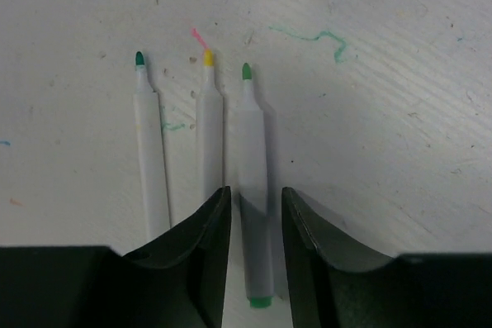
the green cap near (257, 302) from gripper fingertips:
6.0 centimetres
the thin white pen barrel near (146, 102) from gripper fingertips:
6.4 centimetres
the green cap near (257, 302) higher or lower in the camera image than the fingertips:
lower
